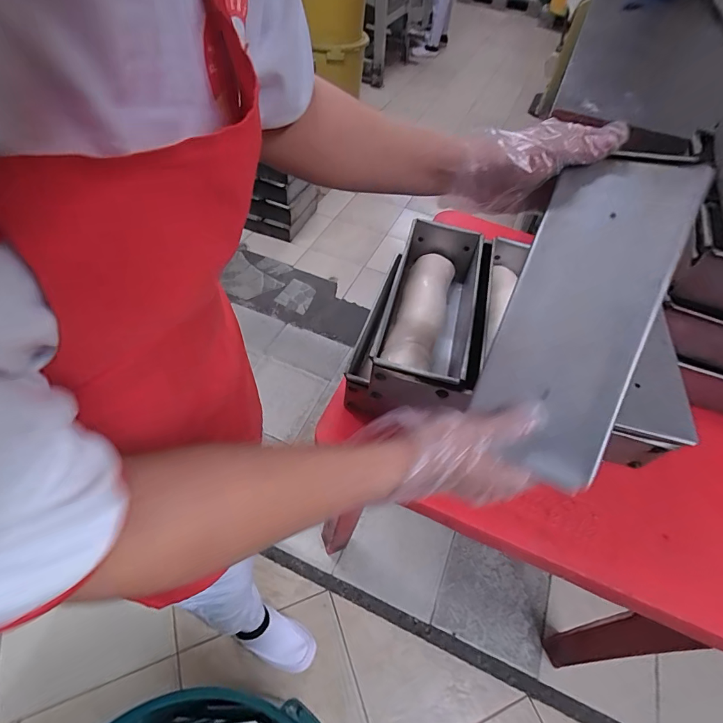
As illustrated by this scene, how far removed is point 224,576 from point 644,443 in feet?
2.021

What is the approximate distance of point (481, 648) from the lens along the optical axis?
107.1 cm

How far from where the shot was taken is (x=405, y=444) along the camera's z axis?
1.097 feet

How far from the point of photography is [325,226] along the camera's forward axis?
2127 millimetres

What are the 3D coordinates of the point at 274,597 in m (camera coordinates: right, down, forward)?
(-0.241, 0.654, 1.103)

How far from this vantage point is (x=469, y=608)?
3.705 feet

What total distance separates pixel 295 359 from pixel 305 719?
3.890ft

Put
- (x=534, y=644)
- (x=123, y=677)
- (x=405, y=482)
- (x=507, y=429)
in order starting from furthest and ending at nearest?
(x=534, y=644), (x=123, y=677), (x=507, y=429), (x=405, y=482)

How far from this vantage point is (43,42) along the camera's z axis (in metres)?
0.138

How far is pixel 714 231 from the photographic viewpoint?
0.555m

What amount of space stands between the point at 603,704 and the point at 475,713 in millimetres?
349

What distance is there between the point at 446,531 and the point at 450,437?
102.1 centimetres

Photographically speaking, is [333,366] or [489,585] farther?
[333,366]

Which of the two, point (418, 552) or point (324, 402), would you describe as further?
point (324, 402)

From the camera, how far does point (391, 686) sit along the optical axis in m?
1.015

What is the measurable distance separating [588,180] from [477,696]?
3.971 ft

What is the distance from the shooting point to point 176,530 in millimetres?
257

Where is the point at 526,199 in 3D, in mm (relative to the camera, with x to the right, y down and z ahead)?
(188, -184, 453)

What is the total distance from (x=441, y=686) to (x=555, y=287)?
1.081 meters

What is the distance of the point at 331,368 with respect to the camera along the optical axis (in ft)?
5.164

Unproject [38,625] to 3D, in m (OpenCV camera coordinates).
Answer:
(-0.826, 0.675, 1.017)

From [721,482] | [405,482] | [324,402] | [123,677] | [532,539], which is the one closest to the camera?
[405,482]

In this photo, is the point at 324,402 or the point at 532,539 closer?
the point at 532,539
